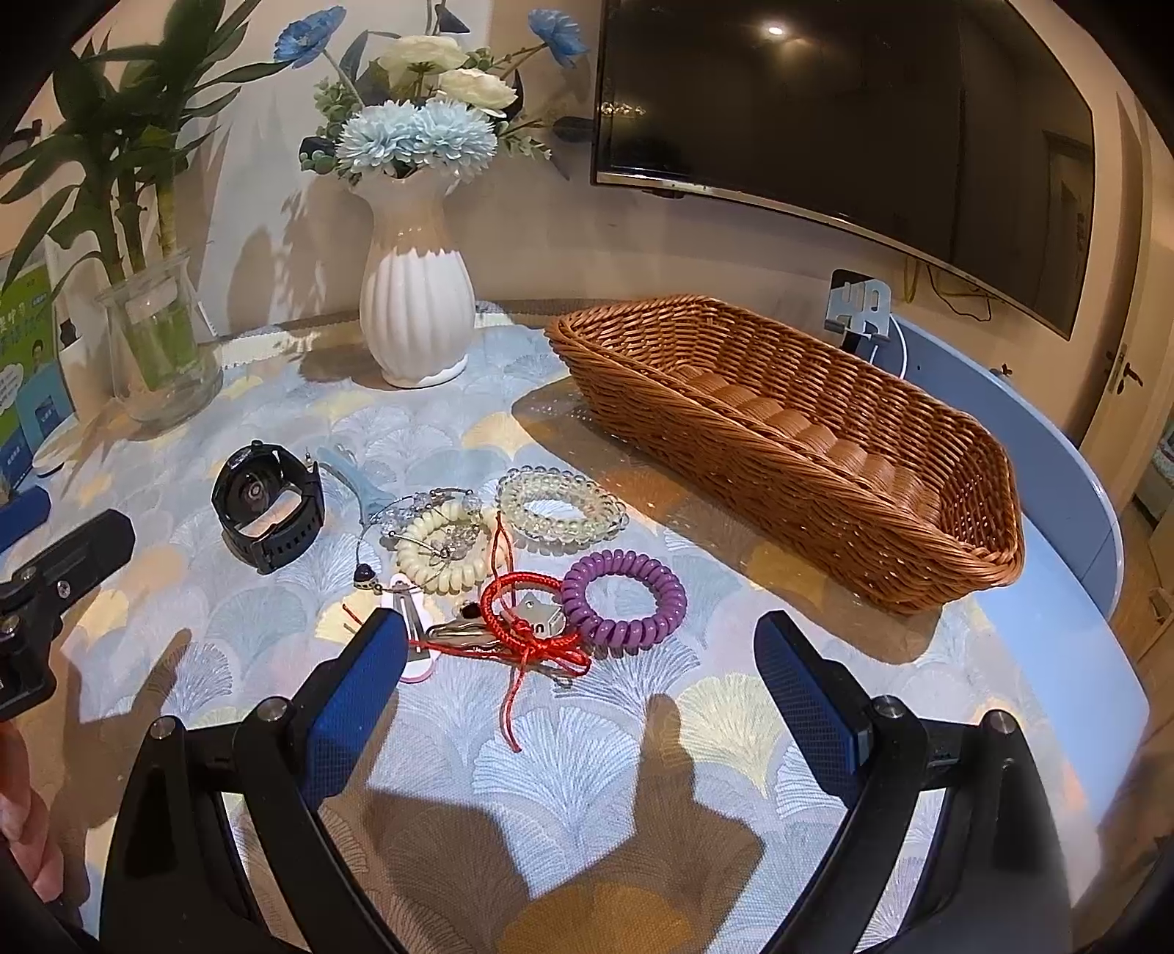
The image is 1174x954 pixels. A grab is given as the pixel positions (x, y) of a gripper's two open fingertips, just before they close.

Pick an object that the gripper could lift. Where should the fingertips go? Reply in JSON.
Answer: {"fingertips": [[211, 547], [342, 475]]}

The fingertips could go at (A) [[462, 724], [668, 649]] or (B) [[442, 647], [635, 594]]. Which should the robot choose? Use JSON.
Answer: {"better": "B", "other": "finger_hits_object"}

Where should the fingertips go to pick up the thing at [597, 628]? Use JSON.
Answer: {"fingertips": [[568, 550], [610, 685]]}

